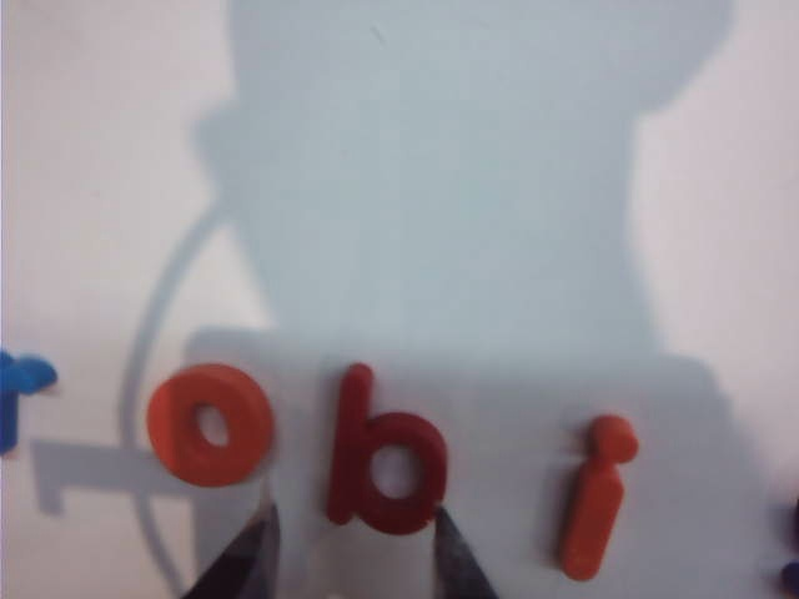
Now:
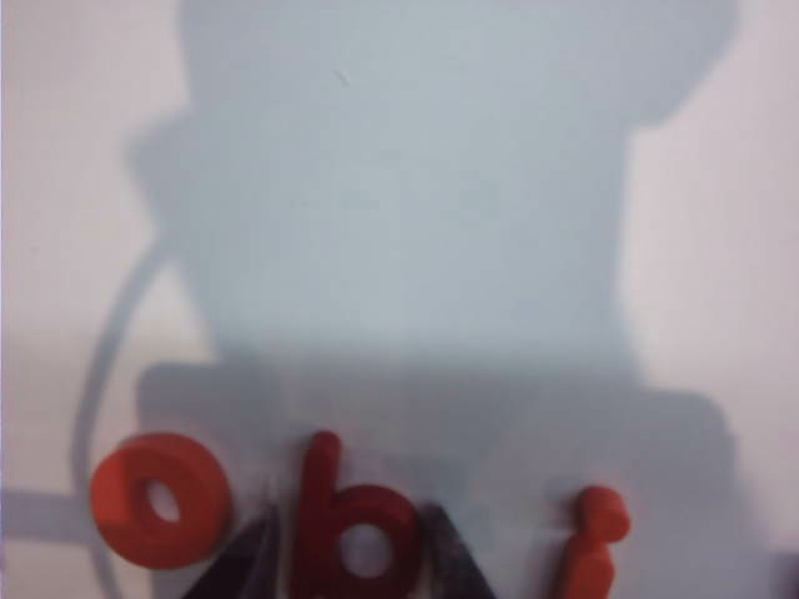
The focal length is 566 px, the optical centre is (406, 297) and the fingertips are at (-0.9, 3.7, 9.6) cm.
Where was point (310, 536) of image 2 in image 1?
[345, 456]
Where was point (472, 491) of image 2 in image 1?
[493, 419]
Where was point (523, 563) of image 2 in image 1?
[540, 484]
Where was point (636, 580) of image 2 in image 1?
[643, 498]
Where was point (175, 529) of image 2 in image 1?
[223, 451]
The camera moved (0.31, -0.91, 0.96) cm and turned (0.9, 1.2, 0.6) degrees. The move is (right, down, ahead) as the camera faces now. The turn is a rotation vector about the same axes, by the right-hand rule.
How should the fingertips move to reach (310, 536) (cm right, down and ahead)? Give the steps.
Match in image 1: (345, 456)
Lens distortion: small
Without the rotation = (345, 456) rotated by (-0.9, -1.2, -0.6) degrees = (334, 467)
Parallax in y = 467 - 536 = -69 px
Pixels from centre = 467 - 297 = 170 px
Depth = (focal length * move down - pixels from centre * move ahead) / parallax = (566 * (-0.91) - 170 * 0.96) / (-69) = (-515.06 - 163.2) / (-69) = -678.26 / (-69) = 9.8 cm
Right of the camera = (x - centre x) * depth / focal length = (310 - 406) * 9.8 / 566 = -1.7 cm
Down from the camera = (y - centre y) * depth / focal length = (536 - 297) * 9.8 / 566 = 4.1 cm
From the fingertips = (right, down, depth) - fingertips = (-1.7, 4.1, 9.8) - (-0.9, 3.7, 9.6) = (-0.8, 0.4, 0.2) cm
Between the fingers? yes
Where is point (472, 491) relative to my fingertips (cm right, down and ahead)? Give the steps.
Match in image 1: (493, 419)
Lens distortion: small
Without the rotation = (493, 419) rotated by (-0.9, -1.2, -0.6) degrees = (483, 427)
Parallax in y = 427 - 491 = -64 px
Pixels from centre = 427 - 297 = 130 px
Depth = (focal length * move down - pixels from centre * move ahead) / parallax = (566 * (-0.91) - 130 * 0.96) / (-64) = (-515.06 - 124.8) / (-64) = -639.86 / (-64) = 10.0 cm
Right of the camera = (x - centre x) * depth / focal length = (472 - 406) * 10.0 / 566 = 1.2 cm
Down from the camera = (y - centre y) * depth / focal length = (491 - 297) * 10.0 / 566 = 3.4 cm
From the fingertips = (right, down, depth) - fingertips = (1.2, 3.4, 10.0) - (-0.9, 3.7, 9.6) = (2.1, -0.3, 0.4) cm
Between the fingers? maybe
